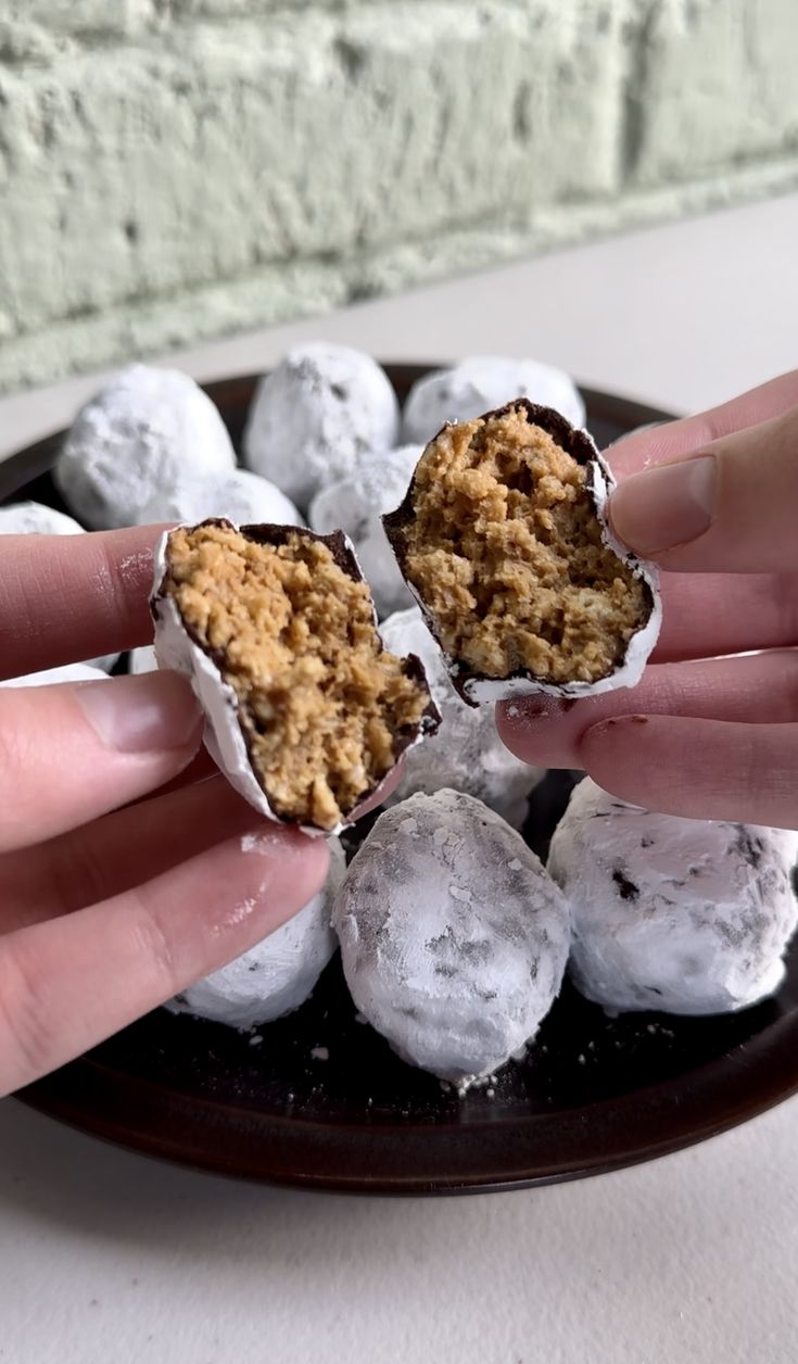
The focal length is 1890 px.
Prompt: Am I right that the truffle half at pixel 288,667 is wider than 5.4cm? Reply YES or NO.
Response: NO

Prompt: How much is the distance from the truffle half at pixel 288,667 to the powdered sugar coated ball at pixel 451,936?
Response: approx. 4.7cm

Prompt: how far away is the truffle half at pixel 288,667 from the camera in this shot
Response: approx. 22.3cm

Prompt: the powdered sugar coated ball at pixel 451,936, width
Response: approx. 3.0cm

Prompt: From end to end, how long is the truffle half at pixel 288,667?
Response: approx. 3.8cm

